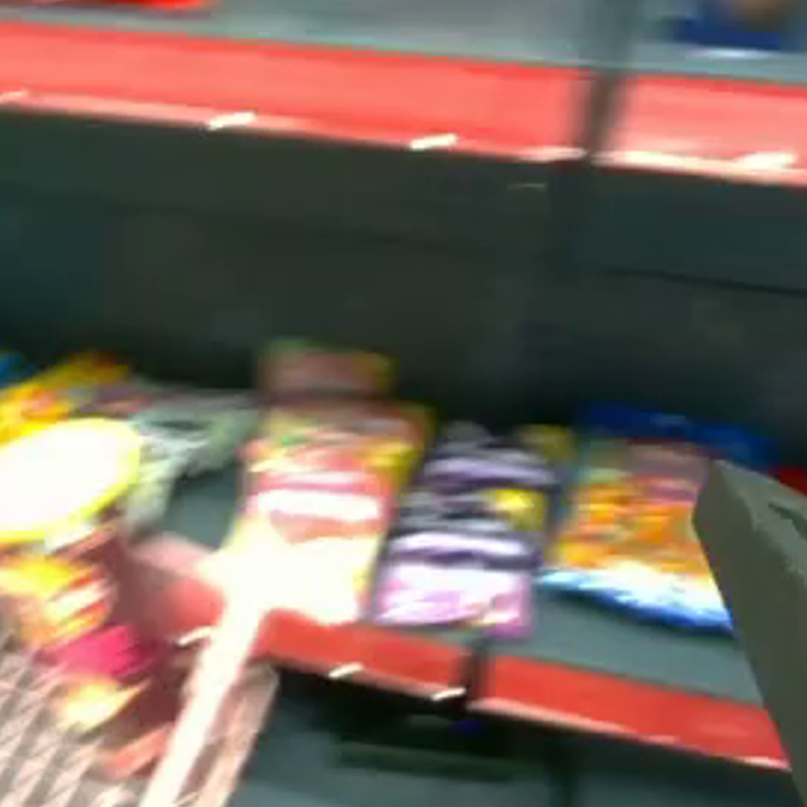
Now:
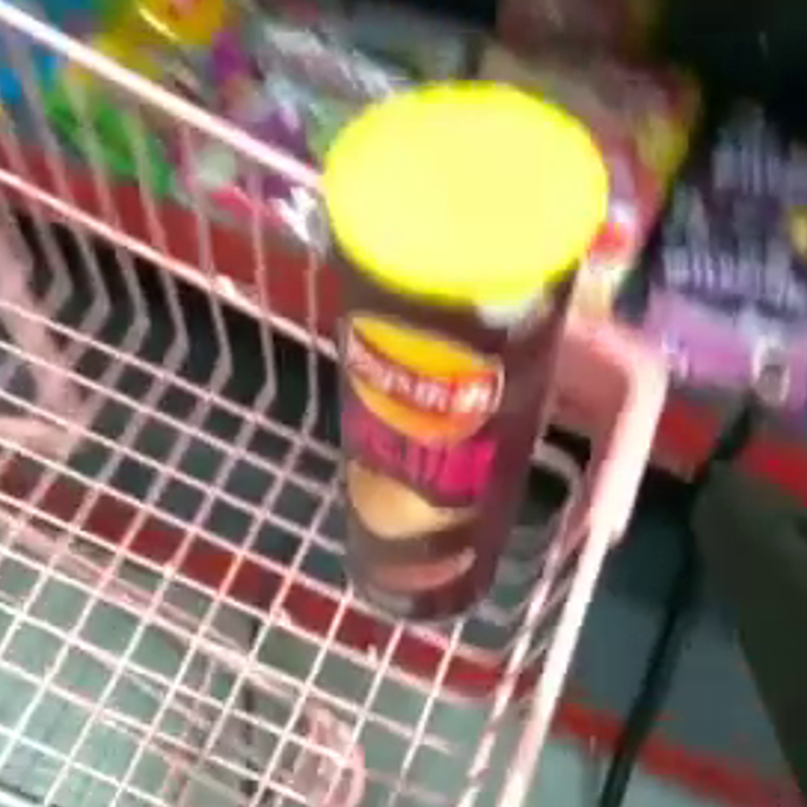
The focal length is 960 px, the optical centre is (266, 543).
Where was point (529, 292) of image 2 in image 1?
[89, 530]
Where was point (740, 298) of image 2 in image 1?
[466, 555]
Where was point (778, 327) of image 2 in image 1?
[501, 574]
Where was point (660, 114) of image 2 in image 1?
[394, 438]
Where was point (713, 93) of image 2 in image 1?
[439, 419]
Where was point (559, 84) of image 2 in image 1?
[316, 428]
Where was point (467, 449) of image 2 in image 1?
[111, 645]
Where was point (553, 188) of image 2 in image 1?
[106, 473]
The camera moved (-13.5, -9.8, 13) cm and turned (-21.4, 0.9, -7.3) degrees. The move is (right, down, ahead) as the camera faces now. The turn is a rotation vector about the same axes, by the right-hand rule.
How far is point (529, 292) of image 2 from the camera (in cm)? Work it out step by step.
Match in image 1: (89, 530)
Lens distortion: small
Corrected for the turn = (89, 530) rotated by (21.4, -0.9, 7.3) degrees = (85, 125)
Disparity in x = 85 - 529 = -444 px
Pixels from centre = 85 - 266 = -181 px
Depth = (focal length * move right - pixels from centre * move ahead) / disparity = (960 * (-13.5) - (-181) * 13) / (-444) = (-12960 - (-2353)) / (-444) = -10607 / (-444) = 23.9 cm
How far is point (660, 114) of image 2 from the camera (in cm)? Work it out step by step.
Match in image 1: (394, 438)
Lens distortion: small
Corrected for the turn = (394, 438) rotated by (21.4, -0.9, 7.3) degrees = (431, 61)
Disparity in x = 431 - 660 = -229 px
Pixels from centre = 431 - 266 = 165 px
Depth = (focal length * move right - pixels from centre * move ahead) / disparity = (960 * (-13.5) - 165 * 13) / (-229) = (-12960 - 2145) / (-229) = -15105 / (-229) = 66.0 cm
